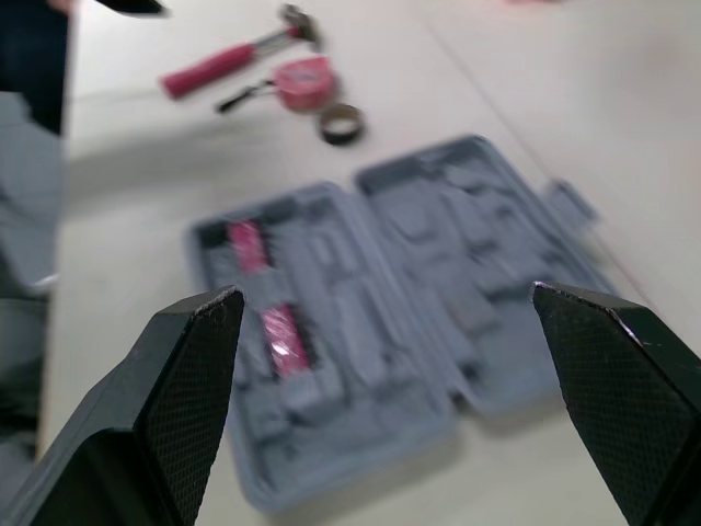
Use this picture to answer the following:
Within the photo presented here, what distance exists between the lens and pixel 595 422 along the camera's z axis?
78 mm

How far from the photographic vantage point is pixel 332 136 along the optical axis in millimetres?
381

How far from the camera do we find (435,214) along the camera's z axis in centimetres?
33.1

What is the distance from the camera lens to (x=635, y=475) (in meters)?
0.067

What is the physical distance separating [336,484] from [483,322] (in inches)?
5.28

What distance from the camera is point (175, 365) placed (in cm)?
6.5

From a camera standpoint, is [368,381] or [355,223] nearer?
[368,381]

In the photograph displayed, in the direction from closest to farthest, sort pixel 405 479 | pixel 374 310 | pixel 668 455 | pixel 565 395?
pixel 668 455
pixel 565 395
pixel 405 479
pixel 374 310

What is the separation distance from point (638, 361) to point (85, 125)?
49.6 cm

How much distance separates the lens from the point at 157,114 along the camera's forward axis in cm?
42.2

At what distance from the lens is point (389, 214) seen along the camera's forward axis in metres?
0.334

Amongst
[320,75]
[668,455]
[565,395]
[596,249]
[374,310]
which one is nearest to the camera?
[668,455]

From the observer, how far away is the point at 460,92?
0.427m

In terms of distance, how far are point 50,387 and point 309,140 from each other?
0.274 metres

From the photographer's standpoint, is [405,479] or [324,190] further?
[324,190]

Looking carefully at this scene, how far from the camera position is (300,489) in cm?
22.7

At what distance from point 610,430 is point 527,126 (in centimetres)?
37.7

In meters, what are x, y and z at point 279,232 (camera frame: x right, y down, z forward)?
(-0.055, -0.022, 0.320)

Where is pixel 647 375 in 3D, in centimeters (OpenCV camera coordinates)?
(4.5, 1.7, 6.4)

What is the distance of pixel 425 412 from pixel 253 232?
0.561 feet

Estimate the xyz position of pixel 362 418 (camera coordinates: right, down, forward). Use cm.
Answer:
(0.5, 9.1, 25.0)

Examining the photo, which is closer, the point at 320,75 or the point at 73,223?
the point at 73,223

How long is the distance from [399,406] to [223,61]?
385 millimetres
